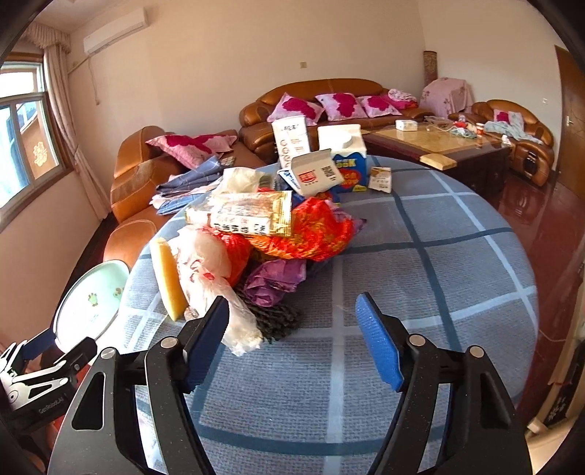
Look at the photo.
Operator: What's the range from the camera to the spot at <404, 125>?
1. 1940 millimetres
2. 4626 millimetres
3. 1256 millimetres
4. 2996 millimetres
Robot: 3.
Operator: In terms of depth, which comes first from the camera: the spot at <222, 150> or the spot at <479, 188>?
1. the spot at <222, 150>
2. the spot at <479, 188>
Robot: 2.
Operator: Is the spot at <344, 126> more than 500 millimetres from where the picture was taken?
1. No
2. Yes
Robot: 1.
Operator: which one closer to camera, the spot at <354, 151> or the spot at <441, 154>?
1. the spot at <441, 154>
2. the spot at <354, 151>
Robot: 2.
Operator: how far away is the spot at <440, 170> from the camera in this shot
1. 228 millimetres
2. 432 millimetres
3. 821 millimetres
4. 1559 millimetres
Robot: 3.
